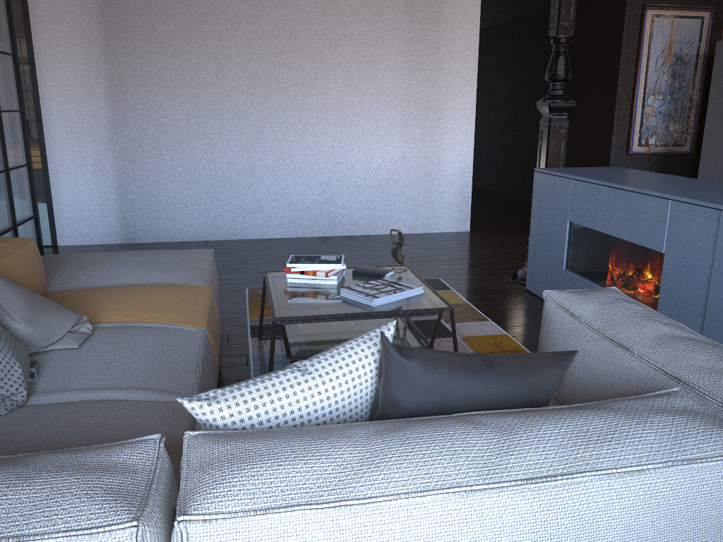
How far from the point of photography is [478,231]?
6447mm

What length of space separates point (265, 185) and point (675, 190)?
381cm

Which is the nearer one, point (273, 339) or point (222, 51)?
point (273, 339)

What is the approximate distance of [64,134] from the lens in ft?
18.0

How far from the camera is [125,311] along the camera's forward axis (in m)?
2.55

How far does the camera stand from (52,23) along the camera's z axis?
5.24 metres

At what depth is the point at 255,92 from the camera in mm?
5689

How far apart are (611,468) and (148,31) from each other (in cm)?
546

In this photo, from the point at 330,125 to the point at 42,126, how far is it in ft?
8.27

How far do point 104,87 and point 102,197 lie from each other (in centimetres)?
97

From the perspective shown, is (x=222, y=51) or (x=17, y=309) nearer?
(x=17, y=309)

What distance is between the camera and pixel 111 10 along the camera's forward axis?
17.4ft

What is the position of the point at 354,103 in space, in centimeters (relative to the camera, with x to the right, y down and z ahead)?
(-7, -161, 588)

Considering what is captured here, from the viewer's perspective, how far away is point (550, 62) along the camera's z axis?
13.9ft

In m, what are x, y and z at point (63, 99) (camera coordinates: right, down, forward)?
(-2.57, -1.51, 5.40)

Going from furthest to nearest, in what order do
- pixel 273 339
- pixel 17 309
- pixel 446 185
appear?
pixel 446 185, pixel 273 339, pixel 17 309

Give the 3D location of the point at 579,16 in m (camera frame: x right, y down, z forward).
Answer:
(2.43, -2.88, 6.98)

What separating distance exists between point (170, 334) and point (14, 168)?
2649mm

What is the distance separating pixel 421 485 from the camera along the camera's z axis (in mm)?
997

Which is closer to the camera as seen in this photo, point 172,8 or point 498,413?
point 498,413

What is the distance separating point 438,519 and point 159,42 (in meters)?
5.39

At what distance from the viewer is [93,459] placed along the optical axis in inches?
40.6

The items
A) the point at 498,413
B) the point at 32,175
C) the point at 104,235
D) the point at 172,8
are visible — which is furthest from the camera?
the point at 104,235
